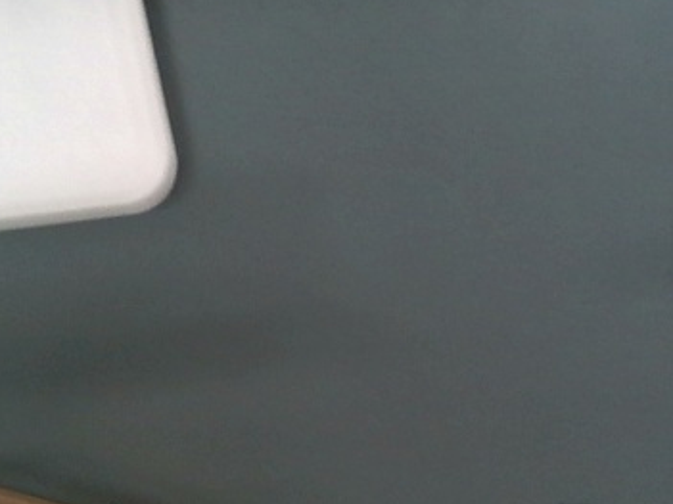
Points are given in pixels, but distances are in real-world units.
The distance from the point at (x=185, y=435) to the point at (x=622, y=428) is 0.317 meters.
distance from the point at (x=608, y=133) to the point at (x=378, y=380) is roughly 0.224 meters
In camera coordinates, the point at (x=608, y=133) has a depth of 0.454 meters.
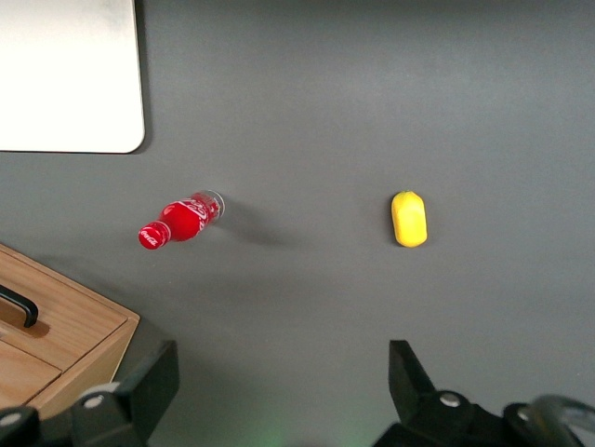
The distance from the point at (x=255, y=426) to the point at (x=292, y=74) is 0.602 meters.
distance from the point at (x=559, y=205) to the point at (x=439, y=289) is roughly 0.211 meters
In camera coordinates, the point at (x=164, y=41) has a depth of 0.504 meters.
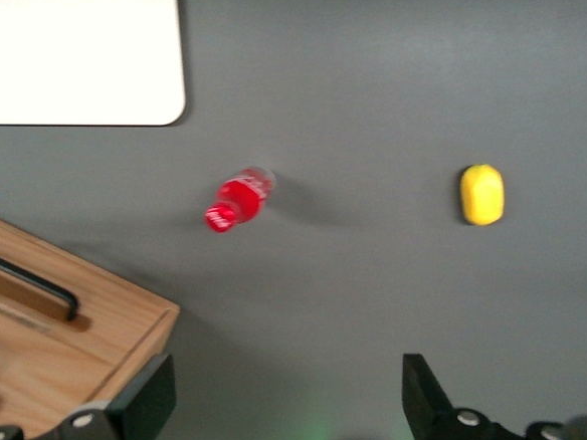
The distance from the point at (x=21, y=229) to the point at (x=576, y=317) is 0.851 meters.
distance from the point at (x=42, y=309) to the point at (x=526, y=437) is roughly 0.524 meters
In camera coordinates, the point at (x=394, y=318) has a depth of 0.587 meters.
